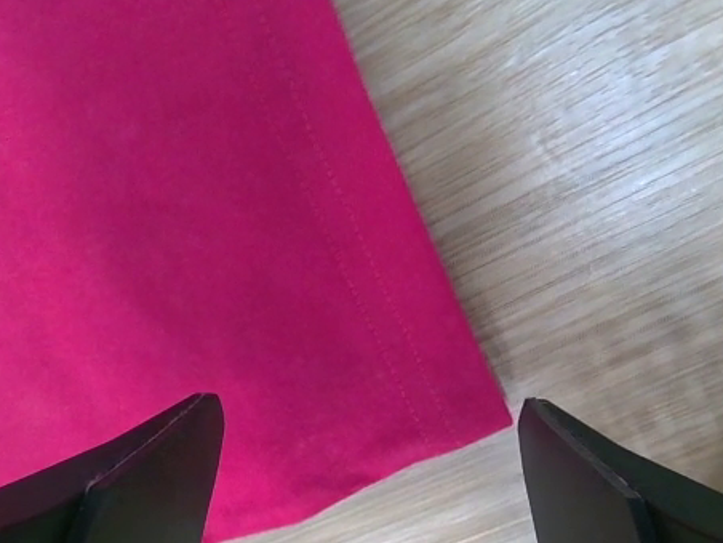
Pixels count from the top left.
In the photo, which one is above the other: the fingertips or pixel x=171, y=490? the fingertips
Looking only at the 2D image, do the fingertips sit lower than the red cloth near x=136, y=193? yes
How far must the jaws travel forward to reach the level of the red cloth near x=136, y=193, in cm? approx. 3.5cm
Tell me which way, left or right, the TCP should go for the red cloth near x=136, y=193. left
